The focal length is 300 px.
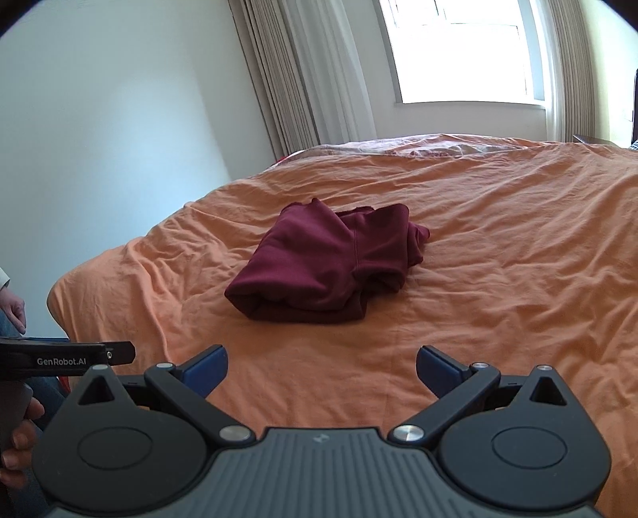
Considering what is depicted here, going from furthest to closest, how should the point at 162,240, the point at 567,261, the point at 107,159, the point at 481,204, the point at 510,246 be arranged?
1. the point at 107,159
2. the point at 162,240
3. the point at 481,204
4. the point at 510,246
5. the point at 567,261

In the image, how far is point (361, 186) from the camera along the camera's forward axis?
69.1 centimetres

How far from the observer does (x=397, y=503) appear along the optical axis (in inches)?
1.52

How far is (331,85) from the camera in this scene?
2293mm

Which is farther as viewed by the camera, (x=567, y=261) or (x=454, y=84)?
(x=454, y=84)

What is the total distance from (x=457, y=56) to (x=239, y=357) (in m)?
2.788

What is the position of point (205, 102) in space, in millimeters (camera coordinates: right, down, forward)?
(-952, -1451, 1988)

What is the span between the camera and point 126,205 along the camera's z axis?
1557 mm

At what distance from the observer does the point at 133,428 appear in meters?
0.051

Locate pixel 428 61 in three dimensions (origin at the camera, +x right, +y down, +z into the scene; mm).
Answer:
(922, -1887, 1945)

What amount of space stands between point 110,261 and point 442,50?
276.0cm

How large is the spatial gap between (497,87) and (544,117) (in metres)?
0.499

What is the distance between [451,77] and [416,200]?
2.289 meters

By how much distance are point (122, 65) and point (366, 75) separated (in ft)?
6.583

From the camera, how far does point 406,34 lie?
72.31 inches

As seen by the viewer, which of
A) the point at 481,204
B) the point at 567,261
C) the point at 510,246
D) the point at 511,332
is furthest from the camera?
the point at 481,204

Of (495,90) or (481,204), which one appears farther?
(495,90)

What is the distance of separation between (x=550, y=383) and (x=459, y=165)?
0.760 metres

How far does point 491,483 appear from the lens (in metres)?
0.039

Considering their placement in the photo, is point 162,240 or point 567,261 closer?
point 567,261

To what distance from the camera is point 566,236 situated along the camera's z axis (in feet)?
1.225

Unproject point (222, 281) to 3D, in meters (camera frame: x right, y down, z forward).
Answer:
(-0.188, 0.002, 0.541)

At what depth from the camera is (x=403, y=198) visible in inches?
24.15
